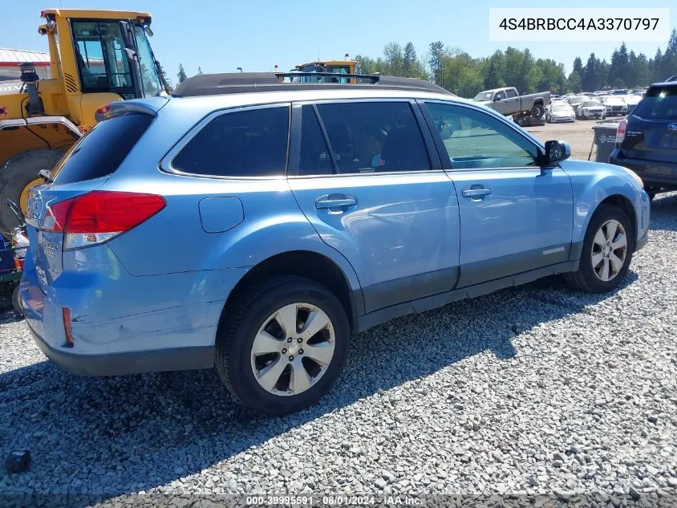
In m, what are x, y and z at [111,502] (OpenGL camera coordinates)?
(-1.04, -1.13, -2.49)

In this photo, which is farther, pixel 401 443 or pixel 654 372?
pixel 654 372

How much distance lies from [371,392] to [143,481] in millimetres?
1389

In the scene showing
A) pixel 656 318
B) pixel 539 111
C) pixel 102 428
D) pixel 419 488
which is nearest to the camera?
pixel 419 488

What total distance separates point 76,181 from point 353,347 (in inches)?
85.8

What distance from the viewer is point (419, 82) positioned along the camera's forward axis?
406 centimetres

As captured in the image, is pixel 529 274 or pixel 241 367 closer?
pixel 241 367

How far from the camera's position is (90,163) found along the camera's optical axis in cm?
294

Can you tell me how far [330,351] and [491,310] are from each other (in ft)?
6.29

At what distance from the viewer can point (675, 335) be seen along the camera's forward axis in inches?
156

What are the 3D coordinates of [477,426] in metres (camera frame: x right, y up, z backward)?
(0.76, -0.94, -2.97)

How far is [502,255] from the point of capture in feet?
13.2

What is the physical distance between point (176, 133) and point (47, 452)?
181 cm

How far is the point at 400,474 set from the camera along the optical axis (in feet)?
8.61

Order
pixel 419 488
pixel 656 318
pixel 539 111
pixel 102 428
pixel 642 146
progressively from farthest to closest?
pixel 539 111 > pixel 642 146 > pixel 656 318 > pixel 102 428 > pixel 419 488

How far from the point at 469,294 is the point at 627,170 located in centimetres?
236

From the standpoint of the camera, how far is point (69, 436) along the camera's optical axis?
3.00 metres

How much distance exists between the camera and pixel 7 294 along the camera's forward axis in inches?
206

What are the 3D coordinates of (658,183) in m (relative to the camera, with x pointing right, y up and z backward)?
(4.48, 0.99, -7.66)

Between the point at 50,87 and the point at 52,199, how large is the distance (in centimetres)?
596

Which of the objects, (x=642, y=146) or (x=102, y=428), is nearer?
(x=102, y=428)

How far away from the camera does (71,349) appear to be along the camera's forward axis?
8.82 ft

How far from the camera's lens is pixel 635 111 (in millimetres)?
8065
